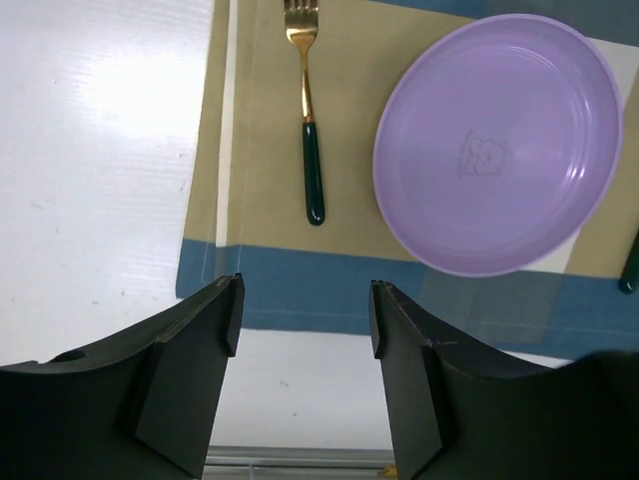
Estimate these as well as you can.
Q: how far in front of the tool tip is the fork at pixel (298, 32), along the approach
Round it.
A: 0.21 m
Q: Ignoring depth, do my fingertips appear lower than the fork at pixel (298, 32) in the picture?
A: yes
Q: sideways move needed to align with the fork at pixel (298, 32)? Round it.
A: 0.01 m left
